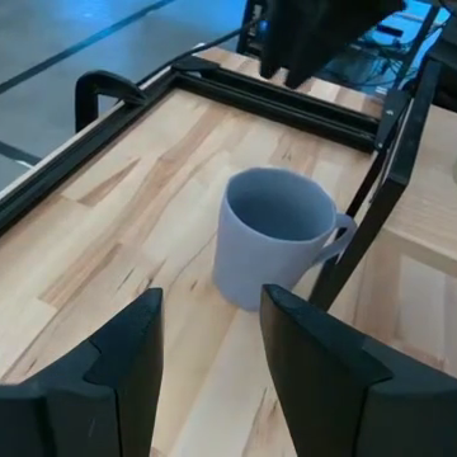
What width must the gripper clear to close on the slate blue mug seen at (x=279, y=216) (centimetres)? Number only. 11
